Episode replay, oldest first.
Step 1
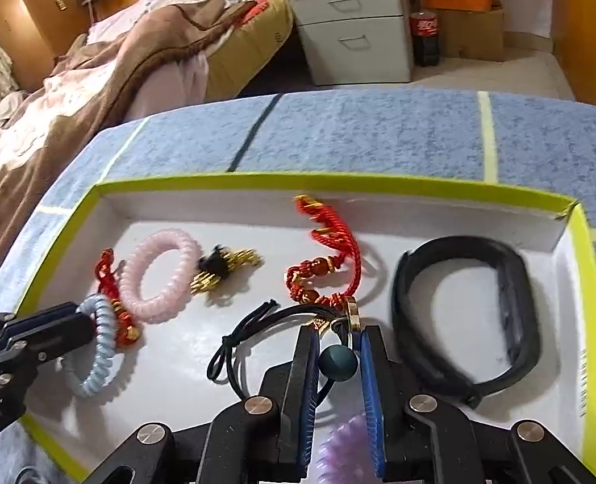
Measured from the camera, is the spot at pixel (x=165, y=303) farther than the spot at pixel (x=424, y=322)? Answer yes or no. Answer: yes
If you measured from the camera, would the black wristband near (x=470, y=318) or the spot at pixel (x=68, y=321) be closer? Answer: black wristband near (x=470, y=318)
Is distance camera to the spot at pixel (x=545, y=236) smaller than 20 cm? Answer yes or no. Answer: yes
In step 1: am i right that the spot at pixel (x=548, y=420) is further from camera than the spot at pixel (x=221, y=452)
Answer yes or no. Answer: yes
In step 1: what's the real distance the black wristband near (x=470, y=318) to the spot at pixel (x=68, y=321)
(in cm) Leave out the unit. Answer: 19.3
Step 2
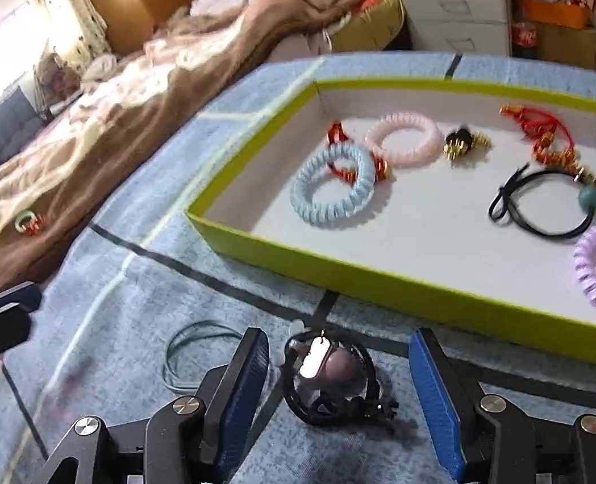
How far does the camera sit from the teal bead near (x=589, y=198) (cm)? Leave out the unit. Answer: 12.6
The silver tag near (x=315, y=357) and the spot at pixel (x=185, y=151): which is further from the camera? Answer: spot at pixel (x=185, y=151)
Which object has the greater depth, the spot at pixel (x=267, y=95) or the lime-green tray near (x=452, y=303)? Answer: spot at pixel (x=267, y=95)
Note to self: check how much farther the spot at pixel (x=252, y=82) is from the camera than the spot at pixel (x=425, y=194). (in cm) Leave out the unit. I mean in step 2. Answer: 20.8
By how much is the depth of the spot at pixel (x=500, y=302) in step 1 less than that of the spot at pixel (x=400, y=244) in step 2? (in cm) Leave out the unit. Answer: 5.1
